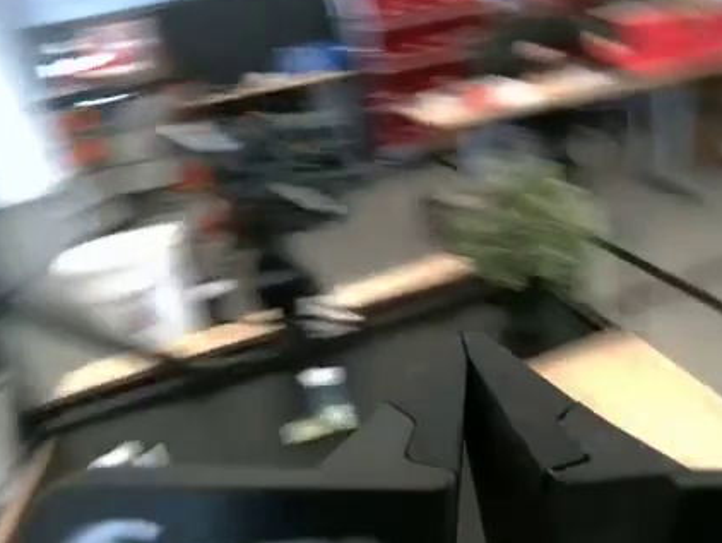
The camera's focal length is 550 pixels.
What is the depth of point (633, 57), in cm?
280.1
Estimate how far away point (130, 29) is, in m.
3.06
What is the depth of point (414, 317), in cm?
79.4
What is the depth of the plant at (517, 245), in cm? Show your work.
Actual size ≈ 14.6 cm
Endpoints: (489, 280), (569, 184)
Size in the image = √((569 - 489)² + (280 - 184)²) = 125 px
Distance from the camera = focal length · actual size / size in the image = 550 · 14.6 / 125 = 64.2 cm
